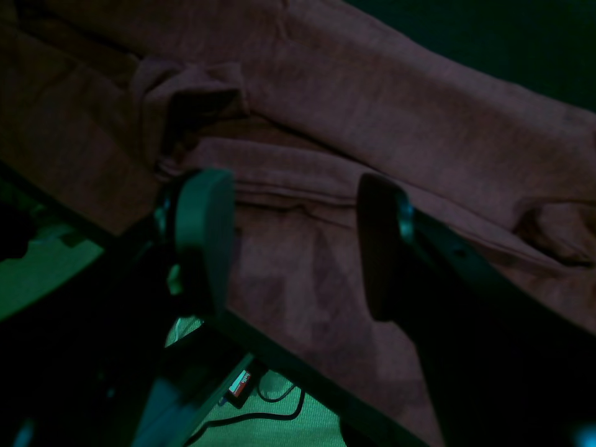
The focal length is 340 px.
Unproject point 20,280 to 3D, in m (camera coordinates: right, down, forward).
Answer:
(-0.923, 0.191, 1.102)

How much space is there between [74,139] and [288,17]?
15.8 cm

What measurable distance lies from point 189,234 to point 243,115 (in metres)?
0.144

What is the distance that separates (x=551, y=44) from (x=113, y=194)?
0.272 m

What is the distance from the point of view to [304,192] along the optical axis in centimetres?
19.4

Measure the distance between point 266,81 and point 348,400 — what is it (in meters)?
0.193

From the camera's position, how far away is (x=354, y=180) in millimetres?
192

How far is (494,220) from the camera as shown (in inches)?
7.43

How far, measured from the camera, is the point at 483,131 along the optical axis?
0.185m

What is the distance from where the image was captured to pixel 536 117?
181 millimetres

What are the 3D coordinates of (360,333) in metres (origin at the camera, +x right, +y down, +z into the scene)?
(0.035, 0.063, 0.194)

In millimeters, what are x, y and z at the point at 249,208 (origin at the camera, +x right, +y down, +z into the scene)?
(-29, -9, 207)

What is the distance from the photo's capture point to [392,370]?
0.629 feet

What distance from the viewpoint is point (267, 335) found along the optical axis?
0.657 feet

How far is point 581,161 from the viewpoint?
180 millimetres

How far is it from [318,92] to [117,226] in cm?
15.3

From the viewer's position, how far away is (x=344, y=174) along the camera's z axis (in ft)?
0.631

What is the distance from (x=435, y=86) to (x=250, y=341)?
0.180 meters
